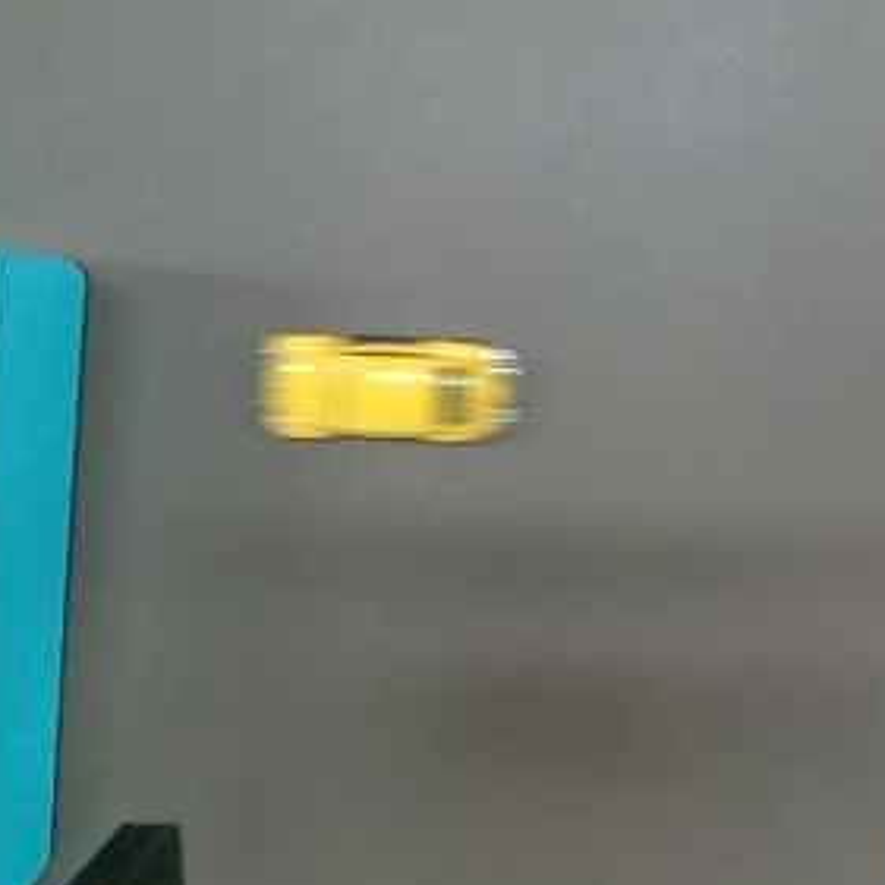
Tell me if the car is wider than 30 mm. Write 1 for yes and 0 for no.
1
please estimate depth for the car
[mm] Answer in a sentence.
It's about 541 mm away.
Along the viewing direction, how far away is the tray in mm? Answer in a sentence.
I'd estimate 507 mm.
